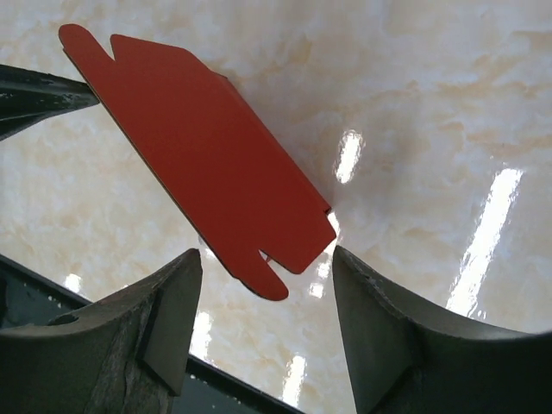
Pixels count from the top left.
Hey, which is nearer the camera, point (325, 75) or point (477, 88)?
Point (477, 88).
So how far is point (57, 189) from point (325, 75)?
11.9 inches.
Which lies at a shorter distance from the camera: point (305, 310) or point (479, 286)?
Point (479, 286).
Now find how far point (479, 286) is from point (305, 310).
4.8 inches.
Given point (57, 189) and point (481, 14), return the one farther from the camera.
Point (57, 189).
